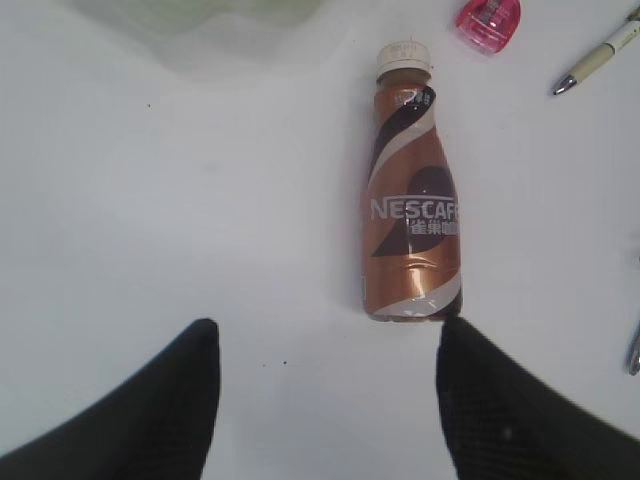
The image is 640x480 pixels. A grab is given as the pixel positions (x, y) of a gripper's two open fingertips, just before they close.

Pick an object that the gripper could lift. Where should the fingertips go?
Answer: [[344, 180], [457, 183]]

